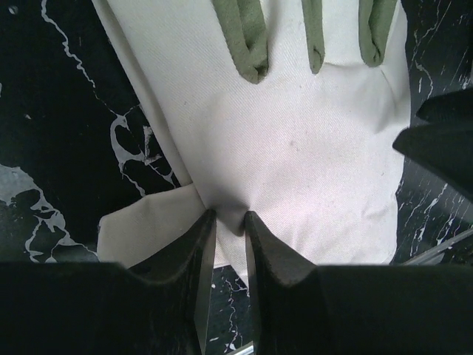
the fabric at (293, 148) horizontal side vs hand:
right
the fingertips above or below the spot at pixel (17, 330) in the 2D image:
above
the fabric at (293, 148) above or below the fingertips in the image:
above
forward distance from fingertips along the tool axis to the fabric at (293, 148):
2.2 cm
